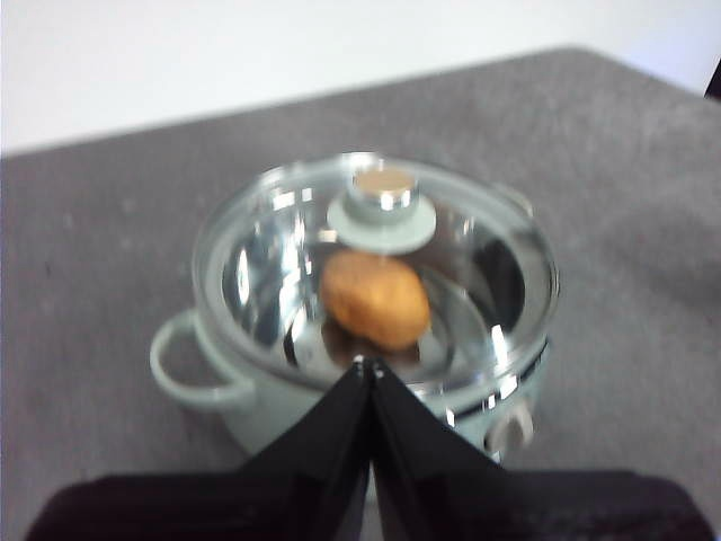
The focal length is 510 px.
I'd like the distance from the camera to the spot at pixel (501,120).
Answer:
78.4 cm
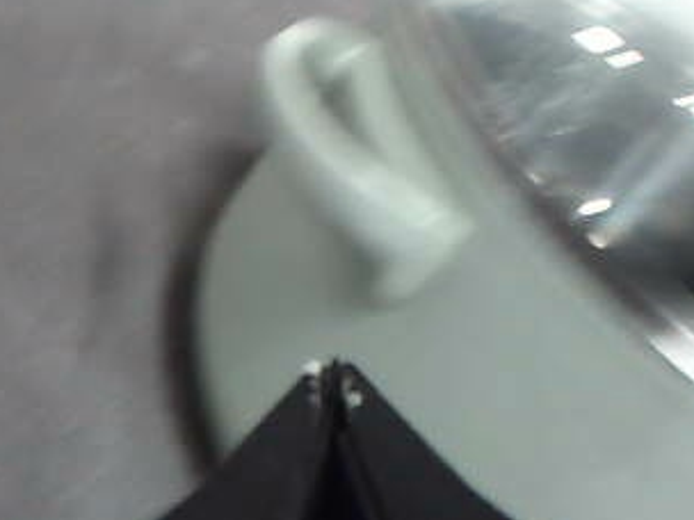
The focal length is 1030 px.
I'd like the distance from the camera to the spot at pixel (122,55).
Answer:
44.2 cm
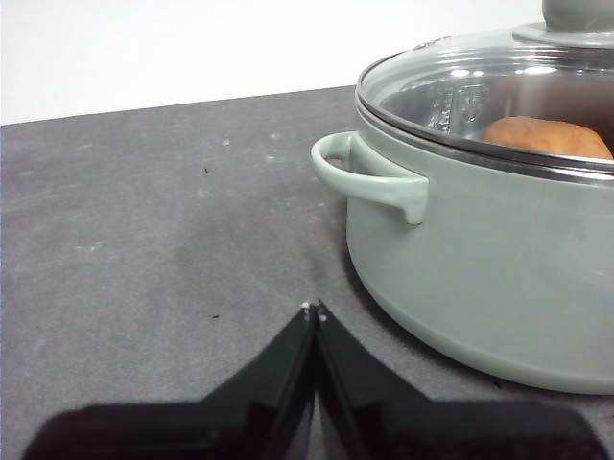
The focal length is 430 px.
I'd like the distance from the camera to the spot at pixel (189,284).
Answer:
33.7 cm
